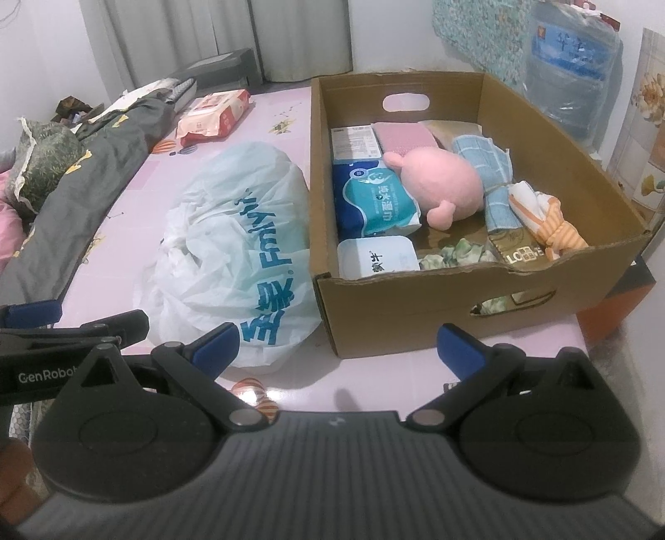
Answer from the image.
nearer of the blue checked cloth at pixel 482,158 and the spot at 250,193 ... the spot at 250,193
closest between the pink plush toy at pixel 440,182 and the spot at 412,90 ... the pink plush toy at pixel 440,182
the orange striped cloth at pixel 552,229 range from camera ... 27.0 cm
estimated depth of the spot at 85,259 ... 35.5 cm
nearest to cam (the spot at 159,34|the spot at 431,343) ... the spot at 431,343
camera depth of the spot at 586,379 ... 6.2 cm
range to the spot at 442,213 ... 29.2 cm
